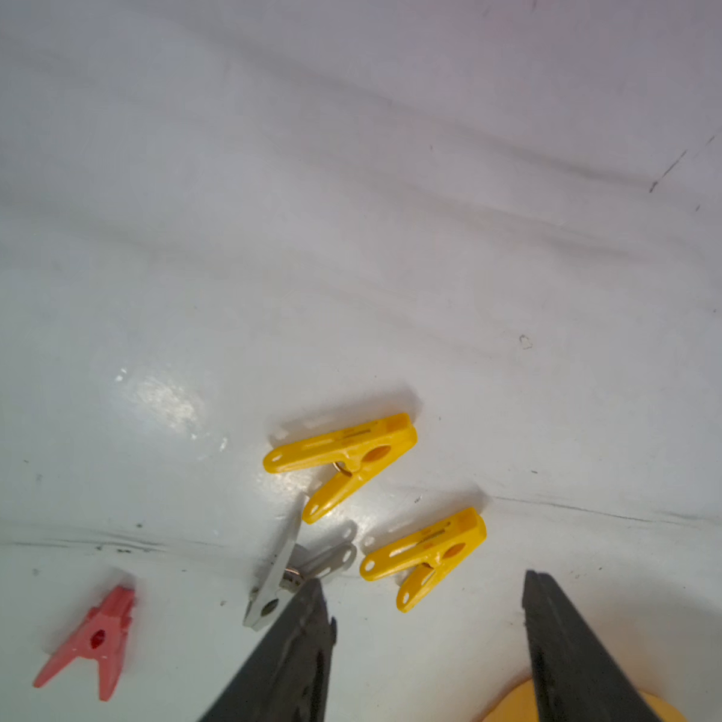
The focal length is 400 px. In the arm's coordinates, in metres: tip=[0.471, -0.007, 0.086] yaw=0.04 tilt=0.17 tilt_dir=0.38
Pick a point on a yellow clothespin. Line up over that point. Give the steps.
Yellow clothespin: pixel (367, 447)
Spot straight below the gripper: (383, 432)
Error right in the picture ≈ -0.006 m
Error up in the picture ≈ -0.005 m
Picture right, in the arm's axes = (cos(yaw), sin(yaw)) = (cos(0.04), sin(0.04)) = (0.999, 0.040)
Picture up, in the arm's axes = (-sin(yaw), cos(yaw)) = (-0.040, 0.999)
Move = error right × picture right + error up × picture up = -0.006 × (0.999, 0.040) + (-0.005) × (-0.040, 0.999) = (-0.006, -0.005) m
New position = tip + move = (0.471, -0.007) + (-0.006, -0.005) = (0.465, -0.012) m
Length of the move = √((-0.006)² + (-0.005)²) = 0.008 m
Lined up already (within 0.02 m)? 0.008 < 0.02, so yes
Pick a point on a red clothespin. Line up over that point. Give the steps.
Red clothespin: pixel (98, 640)
Spot straight below the gripper: (383, 432)
Error right in the picture ≈ -0.126 m
Error up in the picture ≈ -0.085 m
Picture right, in the arm's axes = (cos(yaw), sin(yaw)) = (cos(0.04), sin(0.04)) = (0.999, 0.040)
Picture up, in the arm's axes = (-sin(yaw), cos(yaw)) = (-0.040, 0.999)
Move = error right × picture right + error up × picture up = -0.126 × (0.999, 0.040) + (-0.085) × (-0.040, 0.999) = (-0.122, -0.090) m
New position = tip + move = (0.471, -0.007) + (-0.122, -0.090) = (0.349, -0.097) m
Length of the move = √((-0.122)² + (-0.090)²) = 0.152 m
Lined up already (within 0.02 m)? 0.152 ≥ 0.02, so no
